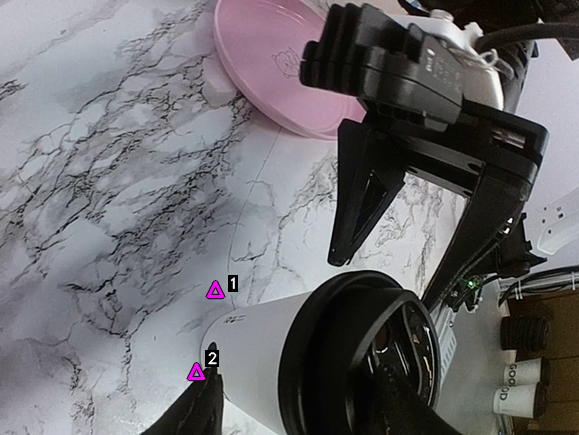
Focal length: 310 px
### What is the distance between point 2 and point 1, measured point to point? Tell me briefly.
Point 2 and point 1 sit about 0.055 m from each other.

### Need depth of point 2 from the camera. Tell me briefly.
The estimated depth of point 2 from the camera is 0.171 m.

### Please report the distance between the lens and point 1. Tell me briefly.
Seen from the camera, point 1 lies at a depth of 0.193 m.

